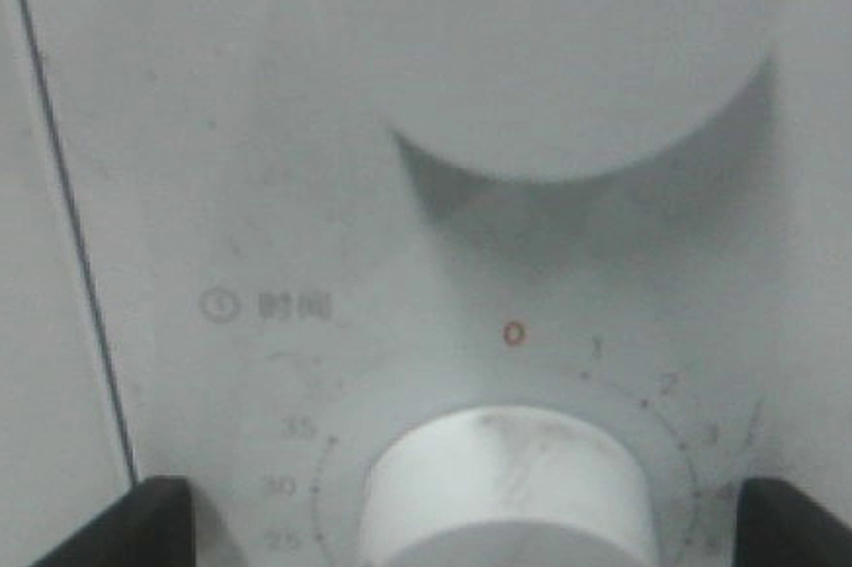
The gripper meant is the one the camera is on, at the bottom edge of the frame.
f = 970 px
the round timer dial at (507, 530) from fingertips, gripper axes: 4 mm to the right, 11 mm up and 14 mm back.
